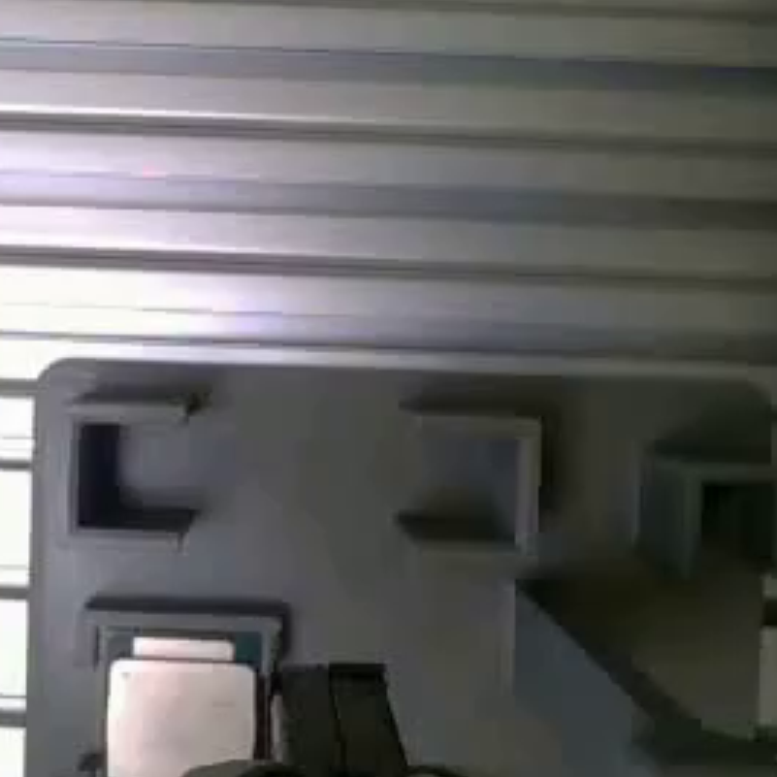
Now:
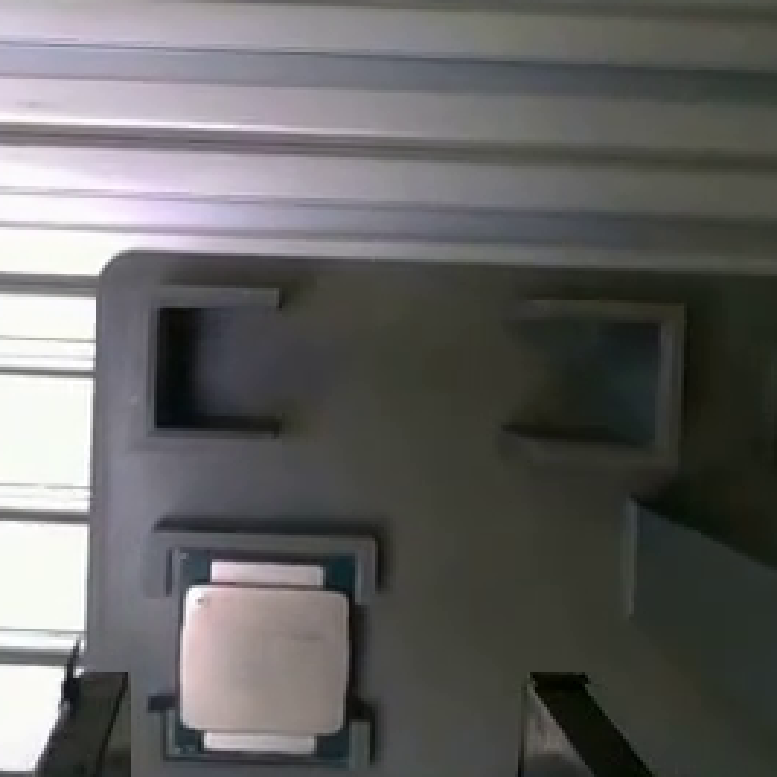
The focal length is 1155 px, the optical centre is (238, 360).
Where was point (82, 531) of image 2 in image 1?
[23, 607]
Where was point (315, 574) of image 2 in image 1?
[226, 649]
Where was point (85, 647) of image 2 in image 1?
[26, 710]
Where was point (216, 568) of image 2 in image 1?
[138, 644]
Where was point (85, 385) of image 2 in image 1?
[25, 477]
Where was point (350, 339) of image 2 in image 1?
[261, 437]
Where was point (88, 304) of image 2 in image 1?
[28, 404]
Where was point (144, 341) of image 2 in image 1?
[68, 452]
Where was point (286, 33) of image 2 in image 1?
[205, 163]
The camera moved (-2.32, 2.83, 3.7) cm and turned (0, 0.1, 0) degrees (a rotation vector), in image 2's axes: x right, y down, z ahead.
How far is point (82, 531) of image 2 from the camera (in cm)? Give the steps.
Match in image 1: (23, 607)
Lens distortion: small
Corrected for the turn = (23, 607) rotated by (0, -0.1, 0) degrees = (21, 607)
Parallax in y = 607 - 531 = 76 px
Pixels from centre = 607 - 360 = 247 px
Depth = (focal length * move down - pixels from centre * move ahead) / parallax = (1155 * 2.83 - 247 * 3.7) / 76 = (3268.65 - 913.9) / 76 = 2354.75 / 76 = 31.0 cm
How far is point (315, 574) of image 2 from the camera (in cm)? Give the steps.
Match in image 1: (226, 649)
Lens distortion: small
Corrected for the turn = (226, 649) rotated by (0, -0.1, 0) degrees = (224, 649)
Parallax in x = 224 - 315 = -91 px
Pixels from centre = 224 - 238 = -14 px
Depth = (focal length * move right - pixels from centre * move ahead) / parallax = (1155 * (-2.32) - (-14) * 3.7) / (-91) = (-2679.6 - (-51.8)) / (-91) = -2627.8 / (-91) = 28.9 cm
